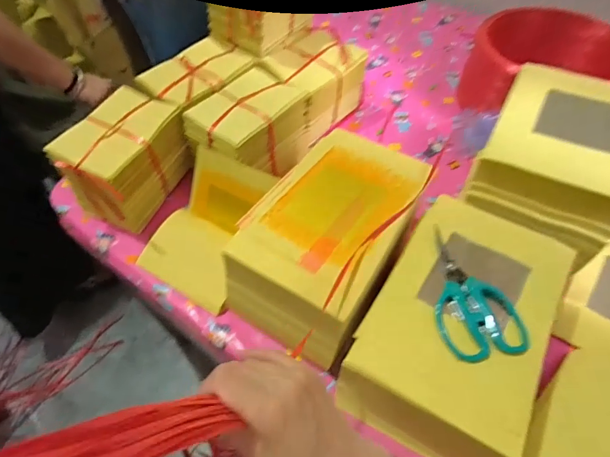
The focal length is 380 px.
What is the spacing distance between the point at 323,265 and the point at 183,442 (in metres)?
0.240

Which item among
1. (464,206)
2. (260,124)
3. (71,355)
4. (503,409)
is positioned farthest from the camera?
(71,355)

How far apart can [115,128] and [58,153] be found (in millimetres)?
85

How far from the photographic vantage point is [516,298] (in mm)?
419

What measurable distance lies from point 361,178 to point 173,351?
99.6 cm

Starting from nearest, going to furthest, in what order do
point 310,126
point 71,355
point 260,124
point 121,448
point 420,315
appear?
1. point 121,448
2. point 420,315
3. point 260,124
4. point 310,126
5. point 71,355

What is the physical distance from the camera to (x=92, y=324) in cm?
123.7

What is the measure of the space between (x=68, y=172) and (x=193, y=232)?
0.642 ft

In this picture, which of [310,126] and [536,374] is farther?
[310,126]

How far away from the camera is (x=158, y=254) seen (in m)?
0.568

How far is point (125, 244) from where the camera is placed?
579mm

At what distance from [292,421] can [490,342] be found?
0.240m

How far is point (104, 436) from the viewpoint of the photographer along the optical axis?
17.0 centimetres

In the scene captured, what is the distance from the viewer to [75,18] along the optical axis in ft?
3.766

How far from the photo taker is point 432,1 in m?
1.029

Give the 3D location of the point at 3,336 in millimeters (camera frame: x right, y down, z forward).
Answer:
(-1024, 367, 1241)

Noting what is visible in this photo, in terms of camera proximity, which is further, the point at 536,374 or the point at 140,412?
the point at 536,374

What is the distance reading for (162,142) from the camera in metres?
0.564

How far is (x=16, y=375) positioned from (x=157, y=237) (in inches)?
40.27

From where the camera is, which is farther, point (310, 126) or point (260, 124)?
point (310, 126)

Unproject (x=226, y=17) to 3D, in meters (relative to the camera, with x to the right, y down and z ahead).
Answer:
(-0.131, -0.346, 0.625)

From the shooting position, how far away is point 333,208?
1.515 feet

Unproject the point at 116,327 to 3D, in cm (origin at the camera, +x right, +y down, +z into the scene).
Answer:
(-62.1, 32.7, 122.8)
